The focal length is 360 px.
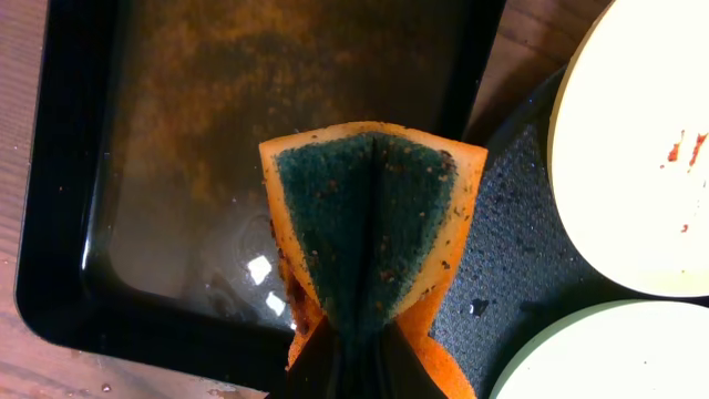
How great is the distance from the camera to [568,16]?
0.627 feet

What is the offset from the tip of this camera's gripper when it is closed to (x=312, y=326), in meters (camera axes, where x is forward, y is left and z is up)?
(-0.011, 0.010, 0.004)

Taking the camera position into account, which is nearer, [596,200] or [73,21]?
[73,21]

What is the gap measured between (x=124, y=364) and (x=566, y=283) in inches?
10.72

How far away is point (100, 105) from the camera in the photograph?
184 millimetres

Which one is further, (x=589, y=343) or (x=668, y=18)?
(x=589, y=343)

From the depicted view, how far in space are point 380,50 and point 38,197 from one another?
0.18 meters

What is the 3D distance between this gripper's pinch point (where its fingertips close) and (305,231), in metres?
0.03

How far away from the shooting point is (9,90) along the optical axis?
0.19m

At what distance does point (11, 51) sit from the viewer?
7.49 inches

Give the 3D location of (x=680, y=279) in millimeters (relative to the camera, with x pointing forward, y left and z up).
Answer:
(201, -182, -45)

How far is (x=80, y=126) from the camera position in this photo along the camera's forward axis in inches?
6.93

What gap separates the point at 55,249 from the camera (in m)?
0.18

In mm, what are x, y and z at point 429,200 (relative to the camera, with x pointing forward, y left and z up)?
(76, -15, 0)

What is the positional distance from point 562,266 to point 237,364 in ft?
0.63

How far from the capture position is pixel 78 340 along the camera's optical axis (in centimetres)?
17.9

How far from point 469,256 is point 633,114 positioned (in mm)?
111

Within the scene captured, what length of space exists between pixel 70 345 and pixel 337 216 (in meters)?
0.18

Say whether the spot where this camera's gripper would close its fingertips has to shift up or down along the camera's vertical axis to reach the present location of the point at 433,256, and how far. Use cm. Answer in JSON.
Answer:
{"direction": "up", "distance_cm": 2.1}

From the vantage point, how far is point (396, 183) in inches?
3.06

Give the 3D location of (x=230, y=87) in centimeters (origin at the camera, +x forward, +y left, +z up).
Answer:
(19.0, 6.8, 6.0)

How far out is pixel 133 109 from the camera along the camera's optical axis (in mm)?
191

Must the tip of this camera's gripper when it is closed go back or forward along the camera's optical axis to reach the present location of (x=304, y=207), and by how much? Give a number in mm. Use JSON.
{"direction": "back", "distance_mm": 18}

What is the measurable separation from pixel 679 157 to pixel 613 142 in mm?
38

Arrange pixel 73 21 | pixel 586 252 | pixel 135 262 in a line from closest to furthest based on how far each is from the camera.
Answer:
1. pixel 73 21
2. pixel 586 252
3. pixel 135 262

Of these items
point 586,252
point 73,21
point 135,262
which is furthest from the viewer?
point 135,262

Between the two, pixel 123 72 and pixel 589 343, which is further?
pixel 589 343
